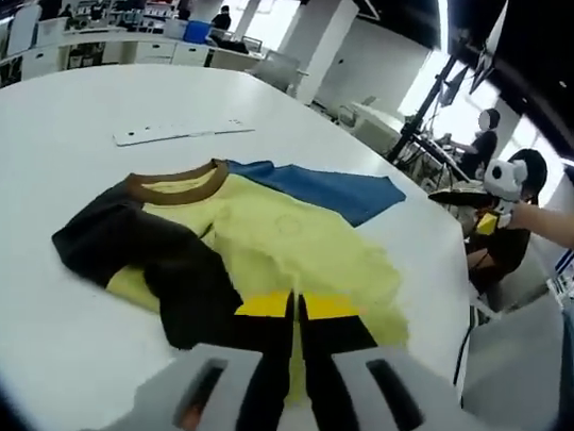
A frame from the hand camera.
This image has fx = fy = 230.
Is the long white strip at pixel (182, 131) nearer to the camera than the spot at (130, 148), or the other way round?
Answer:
the spot at (130, 148)
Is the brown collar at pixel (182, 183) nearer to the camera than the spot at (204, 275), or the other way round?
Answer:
the spot at (204, 275)
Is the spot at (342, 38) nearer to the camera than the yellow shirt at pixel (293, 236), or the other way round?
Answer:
the yellow shirt at pixel (293, 236)
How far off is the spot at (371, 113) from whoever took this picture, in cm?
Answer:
195.8 cm
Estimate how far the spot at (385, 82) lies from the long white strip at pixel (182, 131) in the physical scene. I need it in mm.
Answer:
4762 mm
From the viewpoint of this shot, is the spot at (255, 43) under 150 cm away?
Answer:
no
